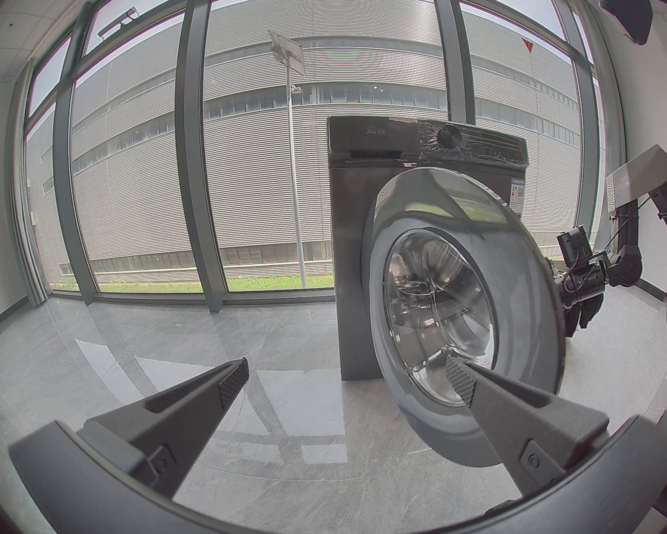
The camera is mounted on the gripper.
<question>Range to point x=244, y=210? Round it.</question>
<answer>113 centimetres.</answer>
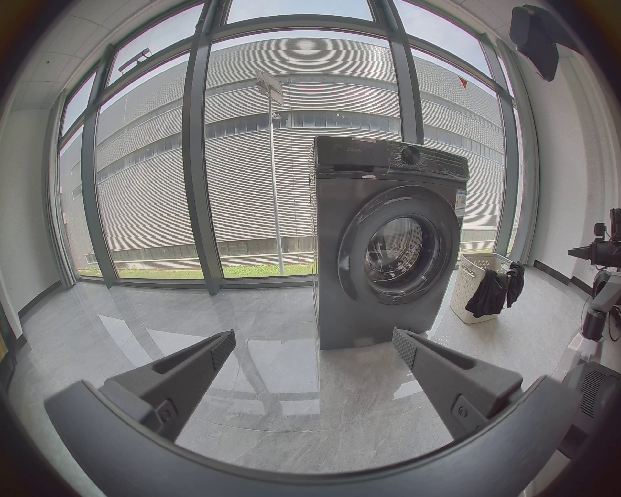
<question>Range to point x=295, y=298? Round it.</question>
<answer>112 centimetres.</answer>
